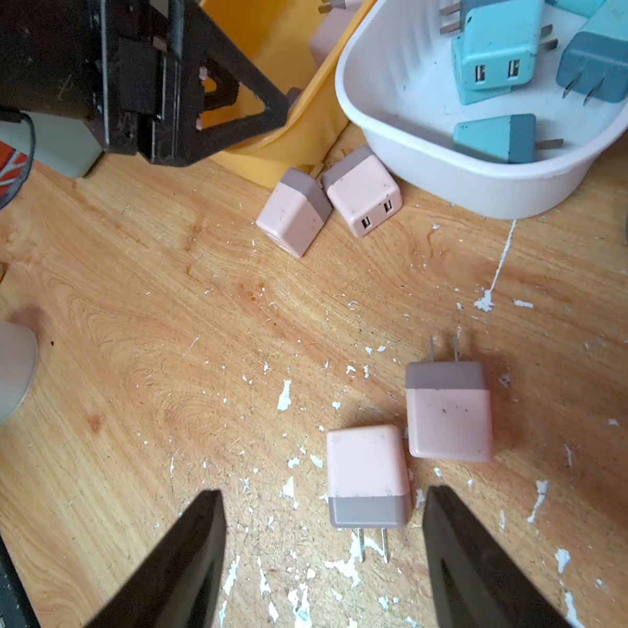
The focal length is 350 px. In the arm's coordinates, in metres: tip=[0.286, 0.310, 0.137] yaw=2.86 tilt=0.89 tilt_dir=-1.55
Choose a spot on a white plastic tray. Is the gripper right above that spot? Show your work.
White plastic tray: at (395, 86)
Where the gripper would land: (390, 482)
Error right in the image: about 0.018 m
Error up in the image: about 0.255 m
Image right, in the arm's axes = (cos(yaw), sin(yaw)) = (cos(2.86), sin(2.86)) = (-0.961, 0.278)
Image up, in the arm's axes = (-sin(yaw), cos(yaw)) = (-0.278, -0.961)
Move = error right * image right + error up * image up = 0.018 * (-0.961, 0.278) + 0.255 * (-0.278, -0.961) = (-0.088, -0.240) m
Goal = tip + move = (0.286, 0.310) + (-0.088, -0.240) = (0.198, 0.070) m
Distance to move = sqrt((-0.088)^2 + (-0.240)^2) = 0.256 m
Lined up (within 0.02 m)? 0.256 >= 0.02, so no
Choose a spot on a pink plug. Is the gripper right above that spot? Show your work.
Pink plug: at (360, 186)
Where the gripper would land: (390, 482)
Error right in the image: about -0.010 m
Error up in the image: about 0.171 m
Image right, in the arm's axes = (cos(yaw), sin(yaw)) = (cos(2.86), sin(2.86)) = (-0.961, 0.278)
Image up, in the arm's axes = (-sin(yaw), cos(yaw)) = (-0.278, -0.961)
Move = error right * image right + error up * image up = -0.010 * (-0.961, 0.278) + 0.171 * (-0.278, -0.961) = (-0.038, -0.167) m
Goal = tip + move = (0.286, 0.310) + (-0.038, -0.167) = (0.248, 0.143) m
Distance to move = sqrt((-0.038)^2 + (-0.167)^2) = 0.171 m
Lined up (within 0.02 m)? 0.171 >= 0.02, so no
